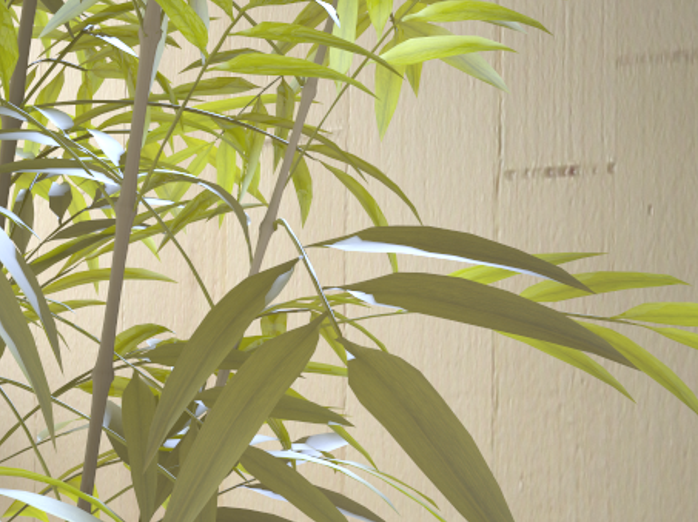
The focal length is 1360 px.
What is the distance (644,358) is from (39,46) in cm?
115

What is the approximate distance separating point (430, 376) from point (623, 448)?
0.20 m

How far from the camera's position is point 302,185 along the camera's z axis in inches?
35.5

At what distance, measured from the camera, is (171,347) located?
2.25 ft

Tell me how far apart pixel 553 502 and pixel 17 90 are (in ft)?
1.82

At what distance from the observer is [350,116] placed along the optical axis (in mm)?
1263

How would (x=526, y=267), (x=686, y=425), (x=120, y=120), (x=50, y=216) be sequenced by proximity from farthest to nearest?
(x=50, y=216)
(x=686, y=425)
(x=120, y=120)
(x=526, y=267)

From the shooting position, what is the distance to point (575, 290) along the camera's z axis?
2.17 ft

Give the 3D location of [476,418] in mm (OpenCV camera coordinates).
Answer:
(106, 131, 1142)

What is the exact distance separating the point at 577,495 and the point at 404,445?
0.64 metres

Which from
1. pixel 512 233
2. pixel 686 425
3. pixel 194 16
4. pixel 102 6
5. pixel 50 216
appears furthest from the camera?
pixel 50 216

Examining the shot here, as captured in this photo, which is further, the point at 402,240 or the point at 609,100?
the point at 609,100

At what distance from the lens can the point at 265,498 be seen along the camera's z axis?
133 centimetres

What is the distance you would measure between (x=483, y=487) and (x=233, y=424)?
0.09 m

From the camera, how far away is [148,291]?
1.49m

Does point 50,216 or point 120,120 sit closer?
point 120,120

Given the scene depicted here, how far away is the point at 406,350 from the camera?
120cm

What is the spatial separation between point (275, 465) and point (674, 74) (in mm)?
516

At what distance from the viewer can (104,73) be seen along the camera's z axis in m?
0.87

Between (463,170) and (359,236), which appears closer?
(359,236)

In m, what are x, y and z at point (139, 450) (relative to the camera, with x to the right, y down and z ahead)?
(-0.10, 0.09, 0.64)

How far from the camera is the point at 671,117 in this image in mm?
1014

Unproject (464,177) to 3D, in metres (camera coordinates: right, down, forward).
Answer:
(0.10, -0.07, 1.16)
